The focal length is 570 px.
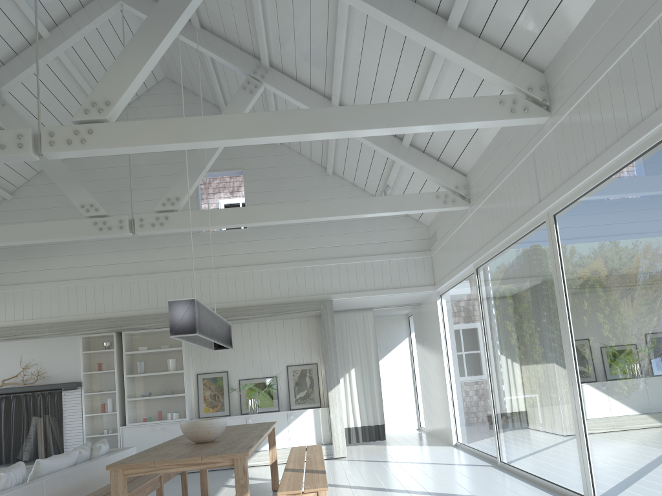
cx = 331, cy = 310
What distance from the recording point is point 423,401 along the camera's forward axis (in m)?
10.8

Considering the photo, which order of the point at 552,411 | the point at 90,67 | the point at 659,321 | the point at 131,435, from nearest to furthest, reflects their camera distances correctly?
the point at 659,321, the point at 552,411, the point at 90,67, the point at 131,435

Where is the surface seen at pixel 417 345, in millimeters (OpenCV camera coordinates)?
(1662, 676, 10892)

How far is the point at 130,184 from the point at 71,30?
6.81ft

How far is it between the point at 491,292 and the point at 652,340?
296cm

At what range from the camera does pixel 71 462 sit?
5.42 m

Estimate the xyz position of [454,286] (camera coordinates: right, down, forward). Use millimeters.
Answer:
(1765, -343, 8123)

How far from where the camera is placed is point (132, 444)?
340 inches

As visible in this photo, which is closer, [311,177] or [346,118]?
[346,118]

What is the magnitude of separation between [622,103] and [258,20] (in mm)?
4008

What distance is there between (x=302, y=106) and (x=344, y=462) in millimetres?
4844

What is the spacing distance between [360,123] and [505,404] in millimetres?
3535

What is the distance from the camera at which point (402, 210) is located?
6.78m

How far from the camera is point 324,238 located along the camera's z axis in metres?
9.05

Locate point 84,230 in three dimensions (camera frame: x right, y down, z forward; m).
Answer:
(-2.87, -0.93, 6.62)

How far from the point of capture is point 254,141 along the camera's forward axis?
447cm

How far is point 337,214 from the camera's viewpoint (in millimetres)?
6748

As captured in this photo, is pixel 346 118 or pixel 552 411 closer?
pixel 346 118

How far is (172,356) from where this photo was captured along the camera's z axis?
9.23 m

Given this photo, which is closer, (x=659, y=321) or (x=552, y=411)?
(x=659, y=321)

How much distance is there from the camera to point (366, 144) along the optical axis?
22.9 feet

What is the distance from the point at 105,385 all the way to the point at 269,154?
454 centimetres

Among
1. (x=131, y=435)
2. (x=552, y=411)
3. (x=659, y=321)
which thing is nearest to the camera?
(x=659, y=321)
